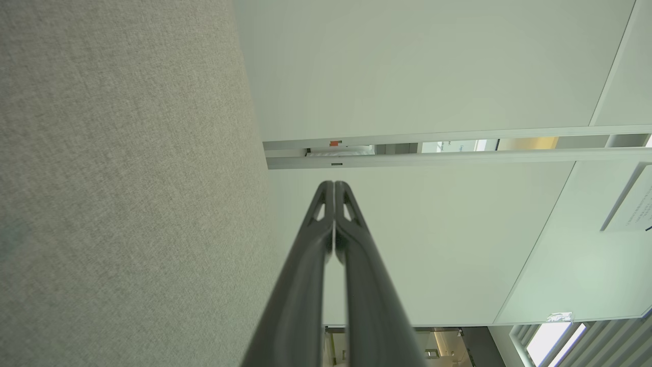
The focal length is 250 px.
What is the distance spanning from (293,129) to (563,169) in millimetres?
856

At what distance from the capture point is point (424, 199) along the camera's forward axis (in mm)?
846

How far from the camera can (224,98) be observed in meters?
0.294

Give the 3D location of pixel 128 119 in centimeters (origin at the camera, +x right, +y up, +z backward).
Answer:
(-13.3, 3.9, -16.3)

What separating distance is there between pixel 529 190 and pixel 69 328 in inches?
41.58

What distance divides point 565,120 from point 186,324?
38.26 inches

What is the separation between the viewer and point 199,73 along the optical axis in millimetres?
245

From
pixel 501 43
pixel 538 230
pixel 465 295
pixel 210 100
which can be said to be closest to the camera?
pixel 210 100

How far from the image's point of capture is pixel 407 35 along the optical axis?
60.6 centimetres

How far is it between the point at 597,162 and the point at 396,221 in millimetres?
657

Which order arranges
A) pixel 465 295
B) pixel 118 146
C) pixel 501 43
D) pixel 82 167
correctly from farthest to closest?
pixel 465 295 → pixel 501 43 → pixel 118 146 → pixel 82 167

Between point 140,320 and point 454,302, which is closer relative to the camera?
point 140,320

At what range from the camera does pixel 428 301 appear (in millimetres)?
1125

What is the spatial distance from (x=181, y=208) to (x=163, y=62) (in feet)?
0.395

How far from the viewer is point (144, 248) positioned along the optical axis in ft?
0.573

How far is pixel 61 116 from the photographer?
0.124 m

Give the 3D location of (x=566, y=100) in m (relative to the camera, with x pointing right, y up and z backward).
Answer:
(0.658, 0.209, -0.649)

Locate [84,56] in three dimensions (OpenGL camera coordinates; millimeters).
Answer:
(-138, 69, -134)

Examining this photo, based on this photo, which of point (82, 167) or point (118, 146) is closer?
point (82, 167)

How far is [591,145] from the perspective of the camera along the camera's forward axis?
2.371 feet

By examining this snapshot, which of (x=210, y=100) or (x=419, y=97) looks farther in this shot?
(x=419, y=97)

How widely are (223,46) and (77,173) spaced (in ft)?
0.765

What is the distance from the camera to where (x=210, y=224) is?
25.4cm
